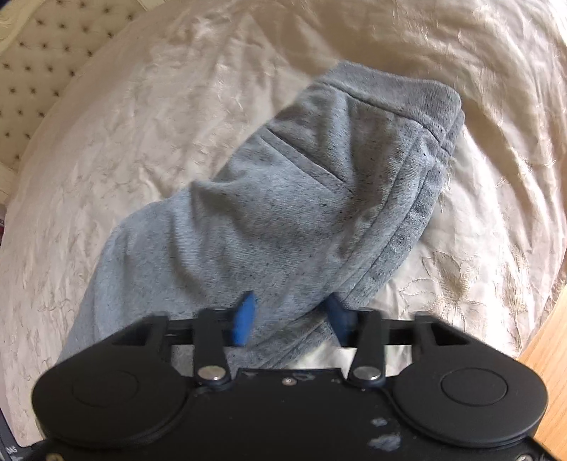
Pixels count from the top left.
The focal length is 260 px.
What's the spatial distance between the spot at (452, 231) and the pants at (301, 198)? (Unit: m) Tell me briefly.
Estimated: 0.12 m.
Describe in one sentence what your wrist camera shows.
A pair of grey pants lies folded on a cream floral bedspread, with my black gripper with blue-tipped fingers at the bottom of the view.
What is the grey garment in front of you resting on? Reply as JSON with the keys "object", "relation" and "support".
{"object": "grey garment", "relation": "on", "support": "cream floral bedspread"}
